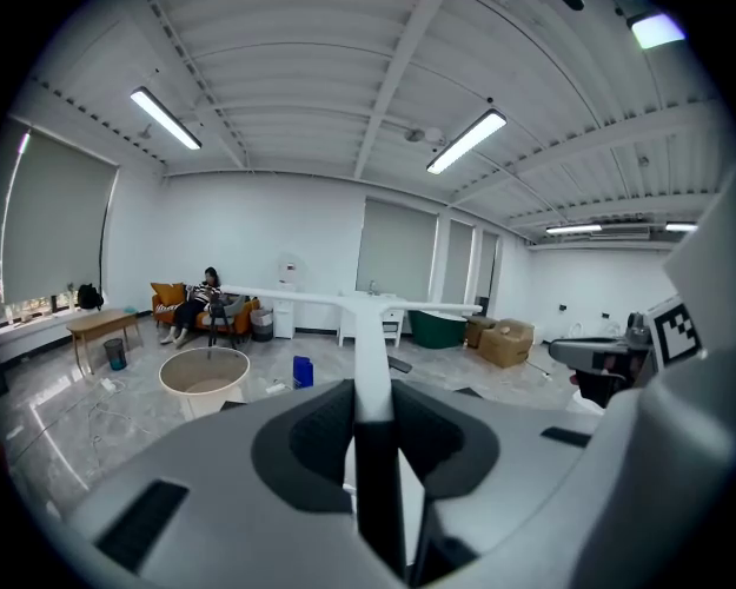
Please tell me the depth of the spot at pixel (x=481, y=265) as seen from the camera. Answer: 364.3 cm.
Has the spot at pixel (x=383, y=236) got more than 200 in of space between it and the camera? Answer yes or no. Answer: No.
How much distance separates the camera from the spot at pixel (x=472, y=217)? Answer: 338.2 cm.
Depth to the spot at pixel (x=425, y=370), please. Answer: 208.7 cm.
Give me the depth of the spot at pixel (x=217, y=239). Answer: 234.6 cm.
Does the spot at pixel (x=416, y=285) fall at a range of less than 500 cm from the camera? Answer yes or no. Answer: Yes.
